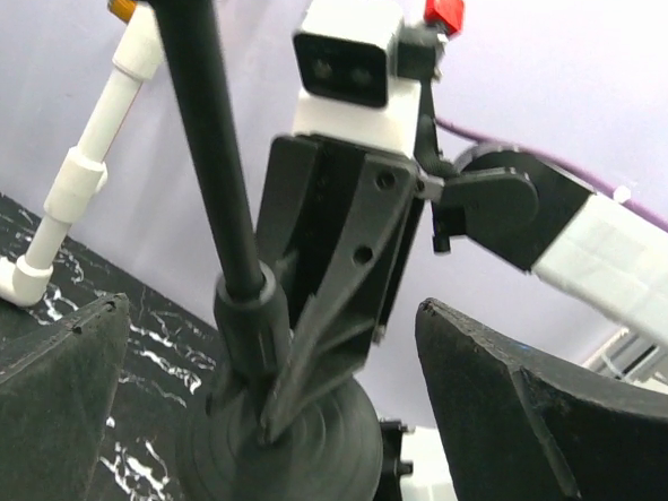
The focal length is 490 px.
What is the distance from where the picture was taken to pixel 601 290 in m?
0.291

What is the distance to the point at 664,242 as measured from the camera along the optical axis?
0.284m

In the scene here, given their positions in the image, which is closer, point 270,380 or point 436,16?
point 270,380

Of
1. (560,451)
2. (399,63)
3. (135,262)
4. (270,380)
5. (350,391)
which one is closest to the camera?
(560,451)

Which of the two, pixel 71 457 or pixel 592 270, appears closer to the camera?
pixel 71 457

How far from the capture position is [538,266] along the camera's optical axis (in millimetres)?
289

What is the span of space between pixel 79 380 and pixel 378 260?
13.8cm

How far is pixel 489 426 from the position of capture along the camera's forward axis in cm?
10.5

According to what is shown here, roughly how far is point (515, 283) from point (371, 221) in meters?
0.471

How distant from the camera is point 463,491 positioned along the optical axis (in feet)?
0.389

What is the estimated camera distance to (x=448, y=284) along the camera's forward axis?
63.4 centimetres

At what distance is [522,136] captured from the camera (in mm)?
568

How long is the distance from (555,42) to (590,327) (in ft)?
1.115

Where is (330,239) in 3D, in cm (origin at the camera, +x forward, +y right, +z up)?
(22.9, -0.2, 0.5)

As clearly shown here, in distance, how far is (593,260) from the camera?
0.939ft

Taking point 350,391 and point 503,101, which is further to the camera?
point 503,101

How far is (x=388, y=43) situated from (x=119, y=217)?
0.519 metres

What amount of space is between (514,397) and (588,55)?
549 mm

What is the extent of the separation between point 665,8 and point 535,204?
0.395 metres

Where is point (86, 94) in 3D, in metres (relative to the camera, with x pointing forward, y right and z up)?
(0.573, -0.307, 0.194)

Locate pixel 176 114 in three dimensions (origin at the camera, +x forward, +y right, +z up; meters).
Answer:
(0.565, -0.188, 0.162)

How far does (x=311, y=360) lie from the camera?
0.639 feet

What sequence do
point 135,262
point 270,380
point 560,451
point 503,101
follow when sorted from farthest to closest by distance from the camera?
point 135,262 → point 503,101 → point 270,380 → point 560,451
